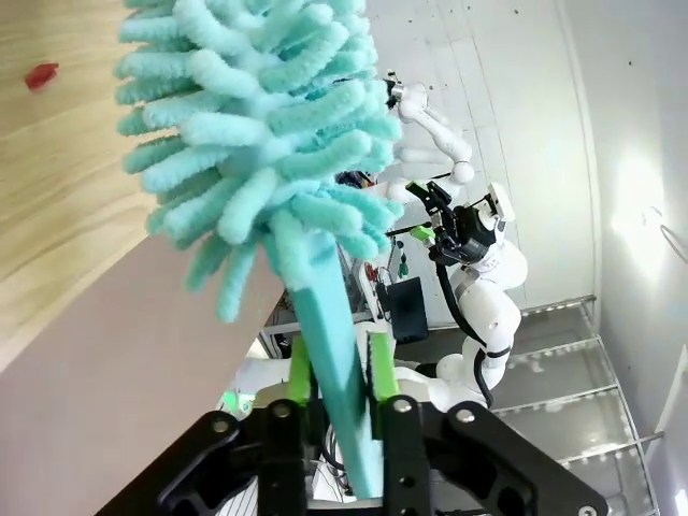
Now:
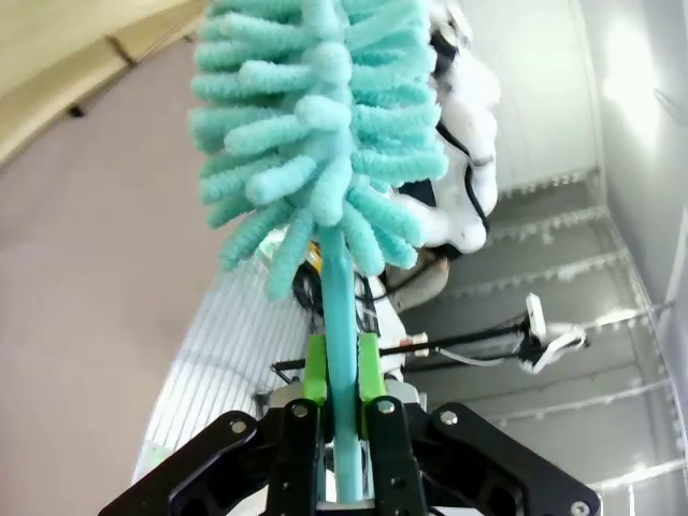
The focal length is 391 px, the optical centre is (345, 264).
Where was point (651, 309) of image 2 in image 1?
[641, 439]
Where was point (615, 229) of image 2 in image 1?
[607, 360]
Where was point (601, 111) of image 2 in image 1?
[603, 241]
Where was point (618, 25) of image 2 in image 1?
[631, 153]
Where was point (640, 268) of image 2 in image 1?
[630, 398]
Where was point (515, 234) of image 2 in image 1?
hidden
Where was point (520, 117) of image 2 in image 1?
[520, 243]
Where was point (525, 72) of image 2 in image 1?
[529, 198]
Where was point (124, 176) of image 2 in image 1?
[85, 352]
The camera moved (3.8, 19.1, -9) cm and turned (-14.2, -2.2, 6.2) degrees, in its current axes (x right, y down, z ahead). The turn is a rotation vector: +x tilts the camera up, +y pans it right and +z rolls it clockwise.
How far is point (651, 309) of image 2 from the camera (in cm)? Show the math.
In image 1: (641, 439)
Lens distortion: too large to triangulate
Estimated depth ≈ 238.1 cm
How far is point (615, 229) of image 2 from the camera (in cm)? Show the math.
In image 1: (607, 360)
Lens distortion: too large to triangulate
Estimated depth ≈ 301.2 cm
